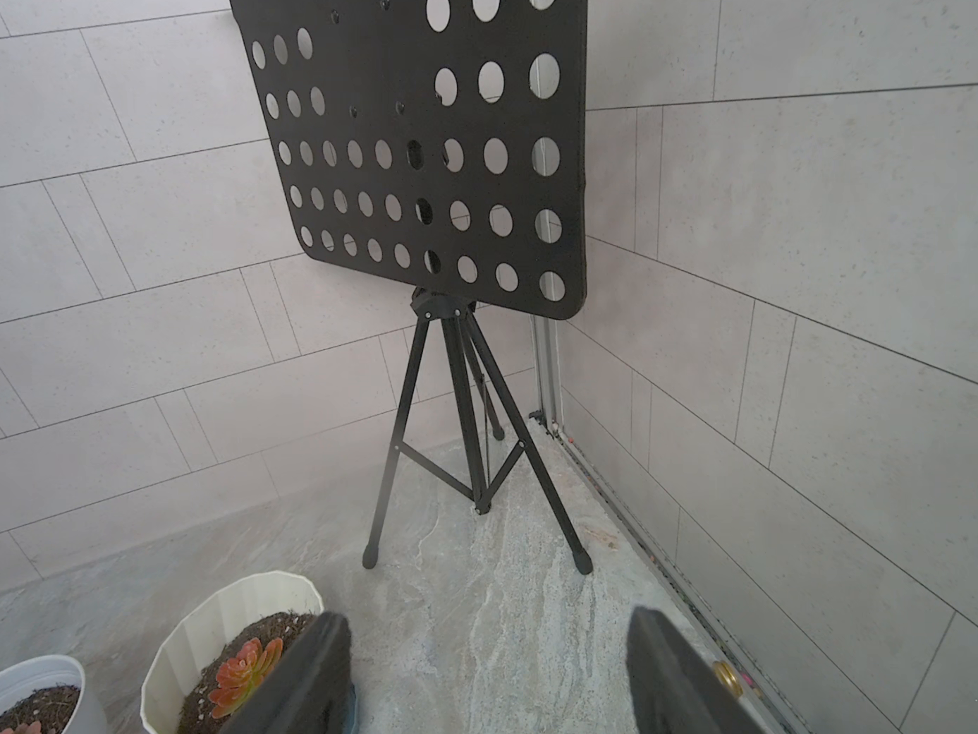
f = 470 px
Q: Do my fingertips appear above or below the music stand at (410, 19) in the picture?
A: below
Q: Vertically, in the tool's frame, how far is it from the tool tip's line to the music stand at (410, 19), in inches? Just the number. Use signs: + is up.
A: 5.5
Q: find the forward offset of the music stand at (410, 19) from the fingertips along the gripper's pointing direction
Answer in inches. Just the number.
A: 13.7
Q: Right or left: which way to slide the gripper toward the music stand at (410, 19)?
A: left
